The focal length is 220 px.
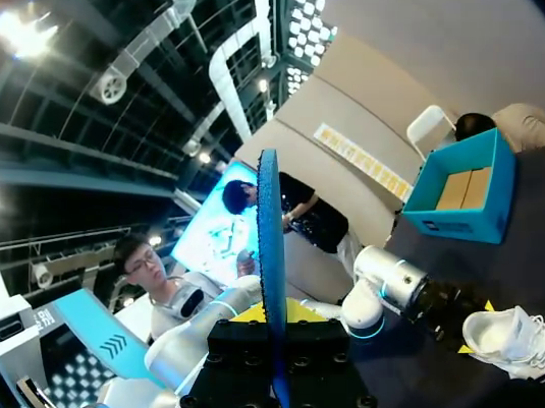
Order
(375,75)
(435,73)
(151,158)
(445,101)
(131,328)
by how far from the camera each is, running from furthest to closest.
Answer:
(151,158)
(131,328)
(375,75)
(445,101)
(435,73)

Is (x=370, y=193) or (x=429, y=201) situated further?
(x=370, y=193)

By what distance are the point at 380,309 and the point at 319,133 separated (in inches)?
81.82

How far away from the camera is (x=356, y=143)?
2179 millimetres

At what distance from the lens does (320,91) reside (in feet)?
7.332

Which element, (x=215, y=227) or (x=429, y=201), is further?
(x=215, y=227)

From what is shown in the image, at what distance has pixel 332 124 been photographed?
7.221 ft

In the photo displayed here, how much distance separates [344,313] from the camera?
1.328 ft

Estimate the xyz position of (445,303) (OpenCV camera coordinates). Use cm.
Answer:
(32.7, 18.1, 27.3)

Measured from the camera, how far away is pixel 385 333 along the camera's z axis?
0.522 metres

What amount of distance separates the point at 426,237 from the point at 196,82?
21.265 feet

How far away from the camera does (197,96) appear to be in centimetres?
549.9

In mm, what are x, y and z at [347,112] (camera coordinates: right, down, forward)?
(855, -1074, 2215)

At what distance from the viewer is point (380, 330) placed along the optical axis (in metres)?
0.412

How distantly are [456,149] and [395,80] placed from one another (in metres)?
1.623

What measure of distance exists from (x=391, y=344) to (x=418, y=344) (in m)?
0.104

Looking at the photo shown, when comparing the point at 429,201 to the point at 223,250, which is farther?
the point at 223,250

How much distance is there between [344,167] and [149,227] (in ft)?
21.046

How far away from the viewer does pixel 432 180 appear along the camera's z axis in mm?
669

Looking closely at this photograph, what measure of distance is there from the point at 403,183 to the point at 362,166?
20.94 inches

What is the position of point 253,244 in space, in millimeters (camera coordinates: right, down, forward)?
(-166, 346, 1803)

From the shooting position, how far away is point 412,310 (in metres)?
0.352

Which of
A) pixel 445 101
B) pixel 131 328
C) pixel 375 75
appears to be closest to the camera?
pixel 445 101
